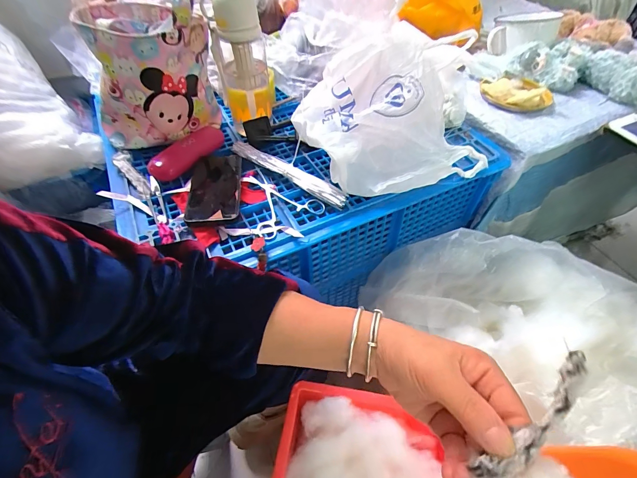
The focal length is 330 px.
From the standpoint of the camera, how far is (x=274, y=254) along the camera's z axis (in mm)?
472

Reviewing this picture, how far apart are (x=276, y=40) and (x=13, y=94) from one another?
58.1cm

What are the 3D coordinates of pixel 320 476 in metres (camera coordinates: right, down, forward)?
(0.002, 0.269, 0.371)

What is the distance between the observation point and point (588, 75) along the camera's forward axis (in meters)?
0.73

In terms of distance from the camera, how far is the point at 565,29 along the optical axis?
82.9cm

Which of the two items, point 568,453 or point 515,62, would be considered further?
point 515,62

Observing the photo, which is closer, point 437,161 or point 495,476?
point 495,476

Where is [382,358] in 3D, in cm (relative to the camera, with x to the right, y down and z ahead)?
(5.3, 9.9, 27.3)

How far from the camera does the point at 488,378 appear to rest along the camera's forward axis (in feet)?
0.77

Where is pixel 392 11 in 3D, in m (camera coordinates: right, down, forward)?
(0.104, -0.321, 0.461)

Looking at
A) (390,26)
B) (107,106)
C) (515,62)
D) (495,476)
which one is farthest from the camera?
(515,62)

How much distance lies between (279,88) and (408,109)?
35.5 centimetres

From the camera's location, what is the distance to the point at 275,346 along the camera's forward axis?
1.071 feet

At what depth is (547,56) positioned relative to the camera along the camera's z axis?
72.7 centimetres

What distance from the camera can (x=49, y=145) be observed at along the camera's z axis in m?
0.72

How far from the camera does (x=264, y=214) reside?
1.699ft

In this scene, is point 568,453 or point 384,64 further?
point 384,64

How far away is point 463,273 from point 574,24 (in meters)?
0.78

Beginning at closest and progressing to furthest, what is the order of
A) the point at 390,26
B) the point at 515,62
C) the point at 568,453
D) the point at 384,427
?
the point at 568,453
the point at 384,427
the point at 390,26
the point at 515,62

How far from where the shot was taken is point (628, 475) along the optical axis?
0.934 feet

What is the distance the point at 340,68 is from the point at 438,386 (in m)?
0.47

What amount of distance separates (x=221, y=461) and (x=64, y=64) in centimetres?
111.6

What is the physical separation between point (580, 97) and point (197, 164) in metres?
0.82
